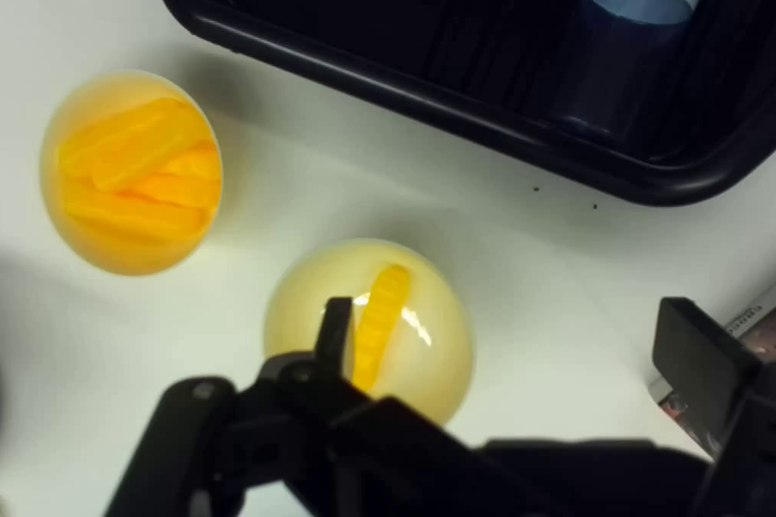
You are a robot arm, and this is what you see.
(1) What's nearer the camera in this picture, the black tray or the fuller cup?
Solution: Looks like the black tray.
(2) open gripper how much for the fuller cup? Use cm.
Solution: About 7.6 centimeters.
